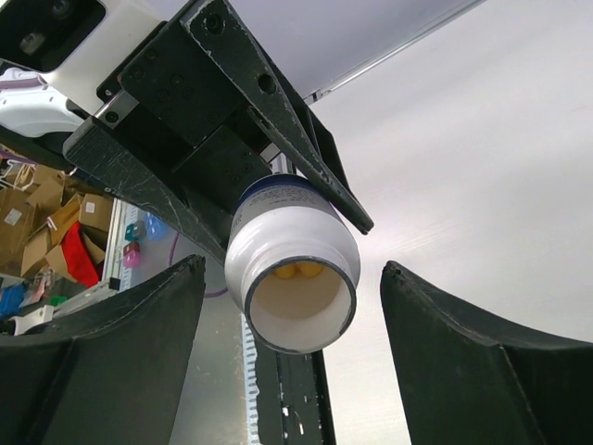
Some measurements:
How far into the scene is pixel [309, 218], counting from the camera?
12.2cm
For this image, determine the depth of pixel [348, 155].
61.6cm
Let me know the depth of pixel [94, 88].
17.0cm
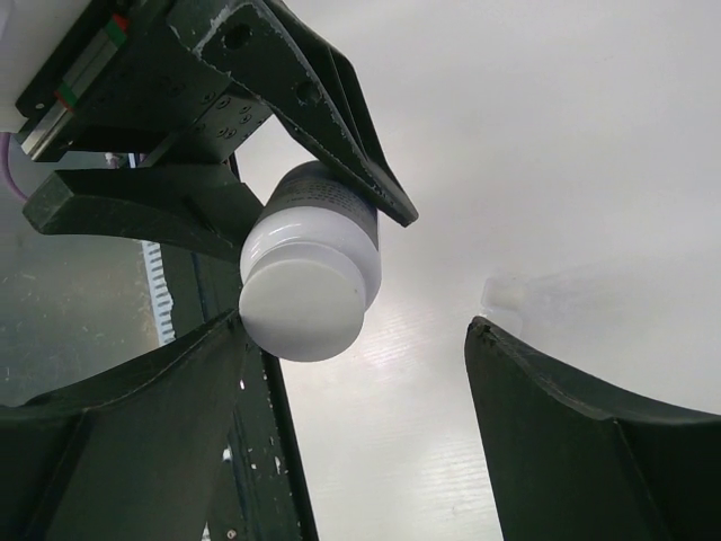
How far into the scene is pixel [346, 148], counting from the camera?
16.3cm
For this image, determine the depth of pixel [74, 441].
6.2cm
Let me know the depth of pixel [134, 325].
52.8cm
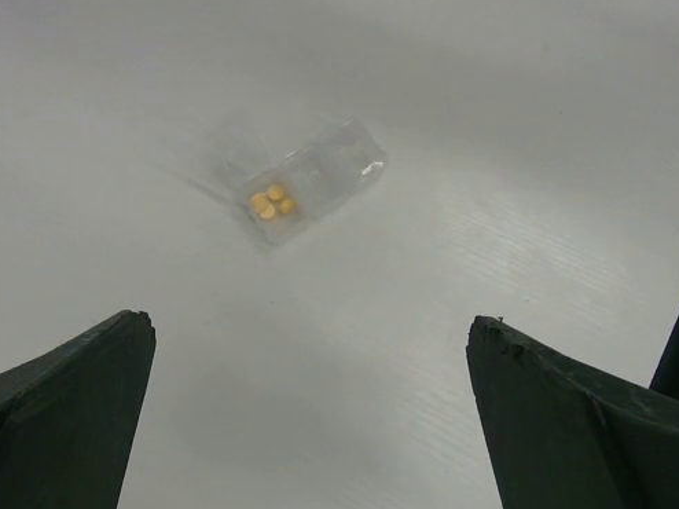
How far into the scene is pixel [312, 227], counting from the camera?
33.5cm
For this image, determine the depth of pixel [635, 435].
7.2cm
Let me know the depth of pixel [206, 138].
34.7cm
